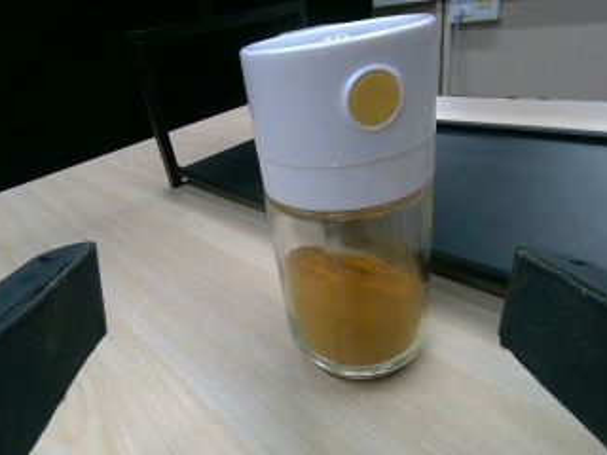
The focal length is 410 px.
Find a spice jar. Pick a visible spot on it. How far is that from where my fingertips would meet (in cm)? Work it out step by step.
Where the fingertips would meet: at (293, 251), depth ≈ 11.2 cm
Spice jar: at (340, 78), depth ≈ 10.7 cm
Ahead = object depth - fingertip depth = 10.7 - 11.2 = -0.5 cm
Right of the fingertips ≈ 1.2 cm
Down from the fingertips ≈ -4.5 cm
Total distance = sqrt(ahead^2 + right^2 + down^2) = sqrt((-0.5)^2 + 1.2^2 + (-4.5)^2) = 4.7 cm
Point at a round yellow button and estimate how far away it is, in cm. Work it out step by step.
Position in the image: (374, 99)
Edges: (355, 118), (395, 77)
Size in the image = sqrt((395 - 355)^2 + (118 - 77)^2) = 57 px
Physical size ≈ 1.4 cm
Distance from the camera = focal length * physical size / size in the image = 410 * 1.4 / 57 = 10.1 cm
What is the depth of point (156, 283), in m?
0.254
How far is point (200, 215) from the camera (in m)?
0.327
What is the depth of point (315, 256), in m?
0.138
